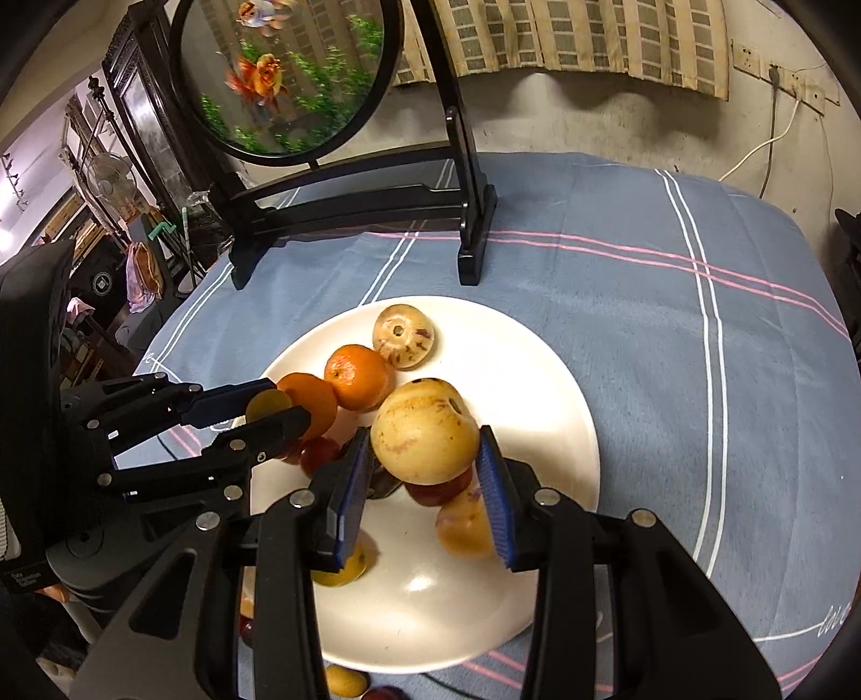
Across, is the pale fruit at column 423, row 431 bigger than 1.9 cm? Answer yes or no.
yes
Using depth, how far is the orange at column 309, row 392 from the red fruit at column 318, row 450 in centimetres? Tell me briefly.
Around 3.9 cm, point to point.
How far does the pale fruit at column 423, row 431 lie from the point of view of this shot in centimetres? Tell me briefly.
Maybe 9.9 cm.
